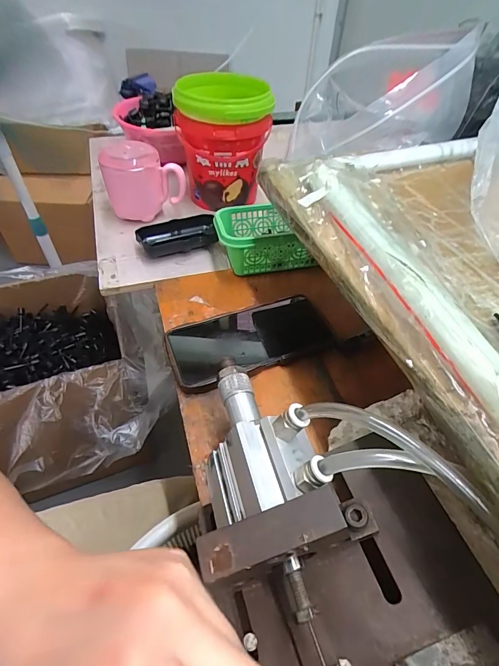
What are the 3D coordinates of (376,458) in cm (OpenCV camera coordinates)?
(6.2, 6.1, 17.5)

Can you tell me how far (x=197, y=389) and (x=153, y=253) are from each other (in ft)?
0.751

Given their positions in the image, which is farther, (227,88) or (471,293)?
(227,88)

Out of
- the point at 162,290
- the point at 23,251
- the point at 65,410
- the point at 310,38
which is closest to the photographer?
the point at 162,290

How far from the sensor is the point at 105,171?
0.466 m

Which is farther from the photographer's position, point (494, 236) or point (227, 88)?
point (227, 88)

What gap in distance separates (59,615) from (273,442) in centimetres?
11.8

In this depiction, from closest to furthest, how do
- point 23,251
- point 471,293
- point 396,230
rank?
point 471,293, point 396,230, point 23,251

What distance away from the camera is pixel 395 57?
0.466 metres

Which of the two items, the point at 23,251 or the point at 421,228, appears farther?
the point at 23,251

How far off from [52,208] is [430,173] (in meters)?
1.443

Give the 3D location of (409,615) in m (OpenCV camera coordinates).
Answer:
(0.085, 0.149, 0.189)

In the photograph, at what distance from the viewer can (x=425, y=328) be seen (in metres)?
0.196

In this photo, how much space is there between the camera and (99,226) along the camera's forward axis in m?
0.513

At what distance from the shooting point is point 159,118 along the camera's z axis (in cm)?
59.7

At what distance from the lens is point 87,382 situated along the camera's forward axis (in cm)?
65.8

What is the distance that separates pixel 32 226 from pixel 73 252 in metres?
0.495

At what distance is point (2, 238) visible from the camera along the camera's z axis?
60.84 inches

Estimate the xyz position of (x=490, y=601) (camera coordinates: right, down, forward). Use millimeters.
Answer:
(125, 140, 185)

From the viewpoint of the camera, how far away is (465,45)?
388 millimetres

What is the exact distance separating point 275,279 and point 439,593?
13.19 inches

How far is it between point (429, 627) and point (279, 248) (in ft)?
1.157

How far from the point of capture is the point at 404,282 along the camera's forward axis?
0.215 metres
